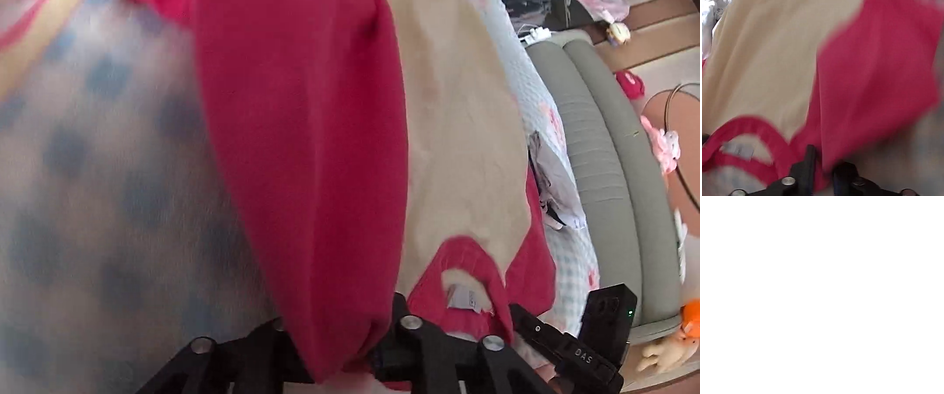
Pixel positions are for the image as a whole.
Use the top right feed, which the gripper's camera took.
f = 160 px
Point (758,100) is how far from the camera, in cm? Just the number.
18.3

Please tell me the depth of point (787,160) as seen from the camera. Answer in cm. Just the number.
13.1

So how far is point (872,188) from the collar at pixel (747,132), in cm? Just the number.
15.1

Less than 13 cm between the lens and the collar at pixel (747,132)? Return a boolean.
False

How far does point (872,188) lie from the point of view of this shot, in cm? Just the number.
6.8

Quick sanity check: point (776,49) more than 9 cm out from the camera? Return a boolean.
True

